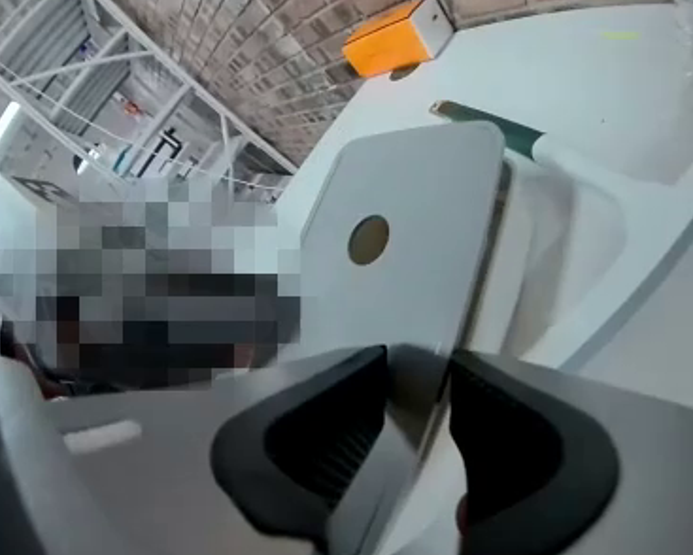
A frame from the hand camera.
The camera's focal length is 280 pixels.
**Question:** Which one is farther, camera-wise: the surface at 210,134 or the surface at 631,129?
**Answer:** surface at 210,134

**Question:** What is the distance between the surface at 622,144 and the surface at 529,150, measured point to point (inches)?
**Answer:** 3.0

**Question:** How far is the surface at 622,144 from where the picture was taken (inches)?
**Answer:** 4.9

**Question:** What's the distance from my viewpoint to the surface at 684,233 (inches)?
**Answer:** 3.2

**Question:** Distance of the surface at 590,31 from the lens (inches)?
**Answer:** 6.1

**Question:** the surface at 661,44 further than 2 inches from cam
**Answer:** Yes

